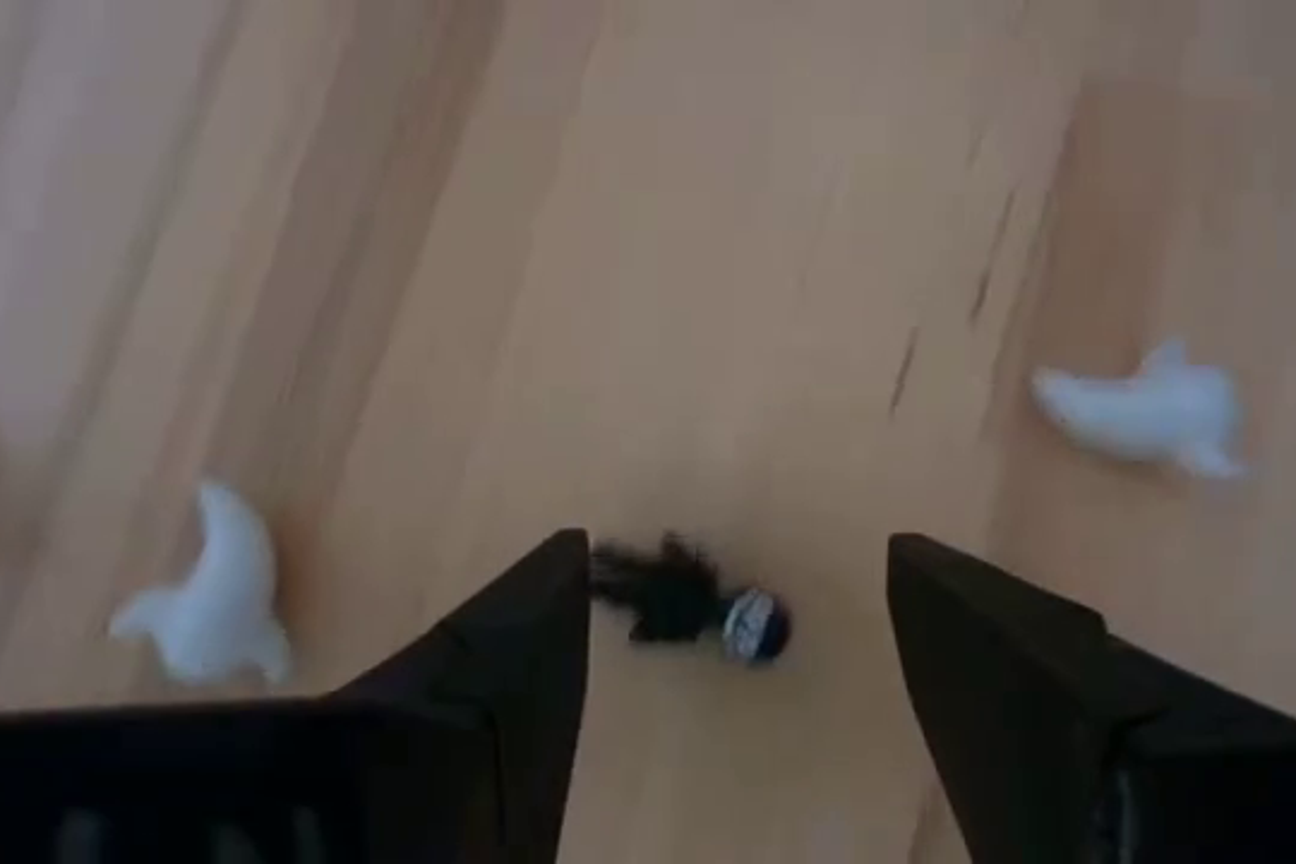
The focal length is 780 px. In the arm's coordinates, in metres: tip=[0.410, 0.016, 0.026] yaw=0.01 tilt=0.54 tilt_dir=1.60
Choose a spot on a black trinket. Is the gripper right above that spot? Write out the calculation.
Black trinket: at (697, 610)
Going straight down, the gripper lands at: (762, 577)
Offset right in the image: about -0.011 m
Offset up in the image: about -0.005 m
Image right, in the arm's axes = (cos(yaw), sin(yaw)) = (cos(0.01), sin(0.01)) = (1.000, 0.010)
Image up, in the arm's axes = (-sin(yaw), cos(yaw)) = (-0.010, 1.000)
Move = offset right * image right + offset up * image up = -0.011 * (1.000, 0.010) + (-0.005) * (-0.010, 1.000) = (-0.011, -0.005) m
New position = tip + move = (0.410, 0.016) + (-0.011, -0.005) = (0.399, 0.011) m
Length of the move = sqrt((-0.011)^2 + (-0.005)^2) = 0.012 m
Lined up (within 0.02 m)? 0.012 < 0.02, so yes
